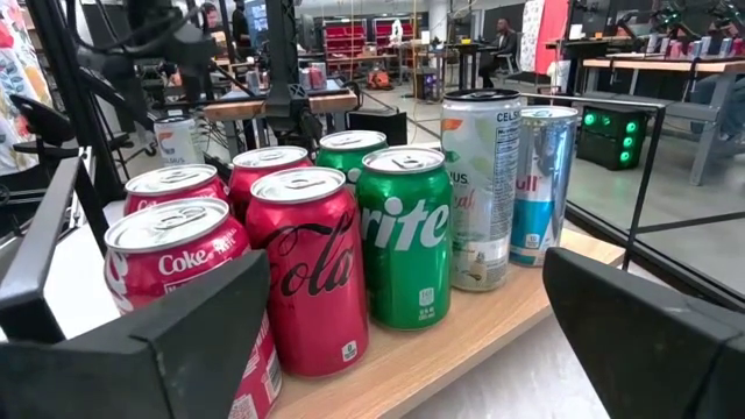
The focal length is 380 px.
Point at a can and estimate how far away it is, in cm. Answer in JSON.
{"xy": [404, 186], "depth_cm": 23.2}
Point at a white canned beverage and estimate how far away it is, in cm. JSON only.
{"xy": [177, 134], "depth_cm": 55.0}
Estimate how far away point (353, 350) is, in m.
0.25
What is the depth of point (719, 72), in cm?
253.8
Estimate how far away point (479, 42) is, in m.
4.64
